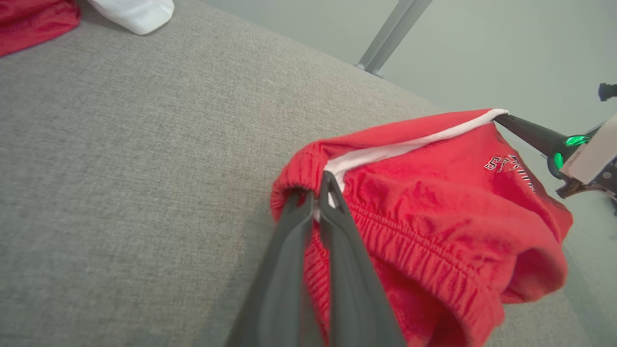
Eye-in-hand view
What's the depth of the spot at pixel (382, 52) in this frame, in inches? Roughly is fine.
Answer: 23 in.
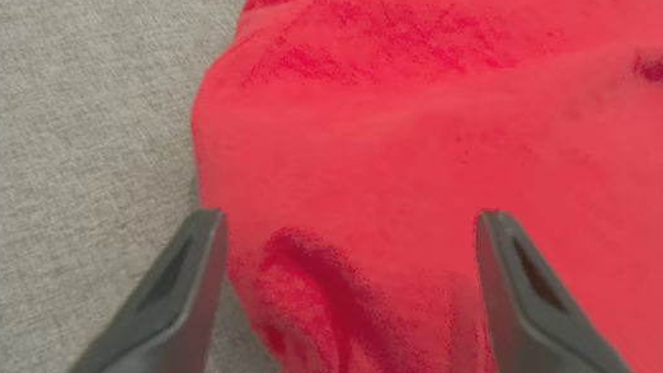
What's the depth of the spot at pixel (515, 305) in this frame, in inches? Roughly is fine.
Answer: 3 in.
